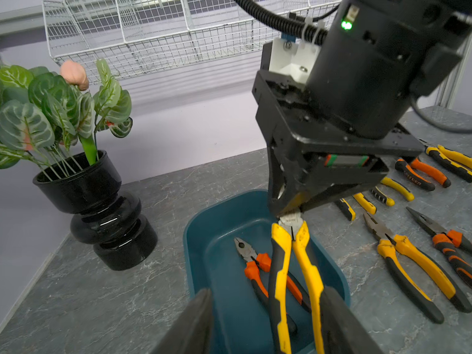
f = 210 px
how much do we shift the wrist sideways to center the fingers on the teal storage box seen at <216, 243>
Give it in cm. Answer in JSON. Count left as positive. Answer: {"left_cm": 8.3}
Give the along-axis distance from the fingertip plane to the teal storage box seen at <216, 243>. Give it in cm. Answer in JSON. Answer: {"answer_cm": 22.8}
